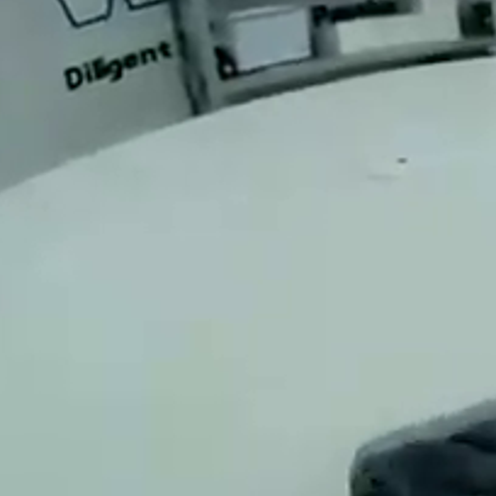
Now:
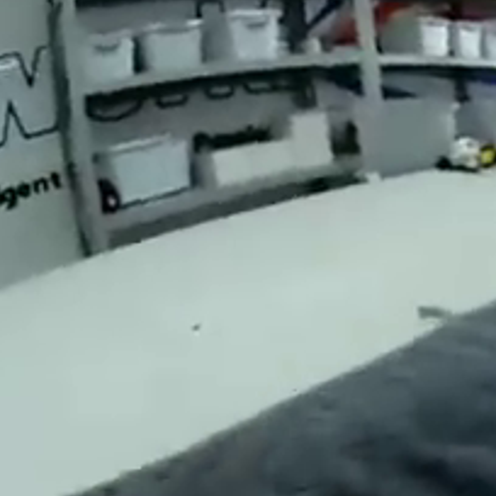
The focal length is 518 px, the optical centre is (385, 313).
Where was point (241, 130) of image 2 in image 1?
[363, 3]
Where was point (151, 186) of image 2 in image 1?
[271, 53]
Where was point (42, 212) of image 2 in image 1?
[150, 82]
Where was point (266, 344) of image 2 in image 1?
out of view
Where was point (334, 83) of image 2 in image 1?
out of view
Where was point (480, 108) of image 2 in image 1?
out of view
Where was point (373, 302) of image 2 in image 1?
out of view
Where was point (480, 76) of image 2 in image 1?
out of view
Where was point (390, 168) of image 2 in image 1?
out of view
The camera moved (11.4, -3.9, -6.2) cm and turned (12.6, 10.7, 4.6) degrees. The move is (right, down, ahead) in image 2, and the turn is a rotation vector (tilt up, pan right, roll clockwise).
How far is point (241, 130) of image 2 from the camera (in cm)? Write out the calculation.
Match in image 1: (363, 3)
Lens distortion: too large to triangulate
Depth: about 275.2 cm
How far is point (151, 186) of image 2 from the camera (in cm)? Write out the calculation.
Match in image 1: (271, 53)
Lens distortion: too large to triangulate
Depth: about 213.6 cm
